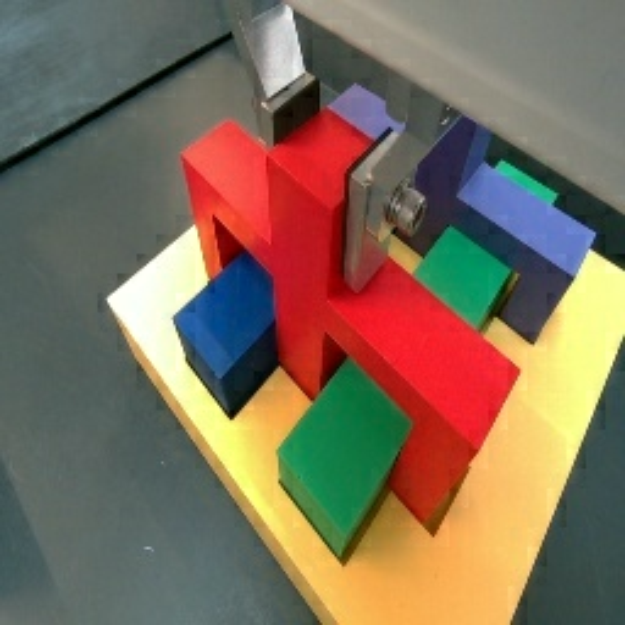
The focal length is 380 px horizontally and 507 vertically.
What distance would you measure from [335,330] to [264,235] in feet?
0.13

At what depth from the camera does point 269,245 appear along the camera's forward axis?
15.2cm

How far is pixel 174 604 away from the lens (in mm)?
199

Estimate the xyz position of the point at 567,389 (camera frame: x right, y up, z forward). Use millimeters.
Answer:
(137, -30, 197)

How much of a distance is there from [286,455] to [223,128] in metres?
0.12

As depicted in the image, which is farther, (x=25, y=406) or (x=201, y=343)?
(x=25, y=406)

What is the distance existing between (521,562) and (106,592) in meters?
0.20

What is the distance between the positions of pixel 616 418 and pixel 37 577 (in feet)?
1.17

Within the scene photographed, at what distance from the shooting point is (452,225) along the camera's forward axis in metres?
0.21

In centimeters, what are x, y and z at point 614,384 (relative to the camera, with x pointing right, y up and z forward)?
(21.2, -3.7, 25.9)

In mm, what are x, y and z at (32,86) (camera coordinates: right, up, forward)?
(-263, 163, 363)

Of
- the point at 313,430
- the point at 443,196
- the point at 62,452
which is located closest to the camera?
the point at 313,430

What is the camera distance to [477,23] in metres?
0.06

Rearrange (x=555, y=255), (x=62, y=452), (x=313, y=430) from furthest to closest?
(x=62, y=452) > (x=555, y=255) > (x=313, y=430)

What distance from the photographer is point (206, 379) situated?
0.614 feet

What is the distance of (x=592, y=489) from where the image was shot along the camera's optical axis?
0.744 ft

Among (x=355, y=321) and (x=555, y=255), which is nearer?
(x=355, y=321)

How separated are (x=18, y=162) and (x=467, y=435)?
43.2cm

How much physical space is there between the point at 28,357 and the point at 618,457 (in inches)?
15.52

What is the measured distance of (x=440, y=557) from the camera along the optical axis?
0.16 m

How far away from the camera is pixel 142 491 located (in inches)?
8.84

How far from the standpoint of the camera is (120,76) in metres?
0.40
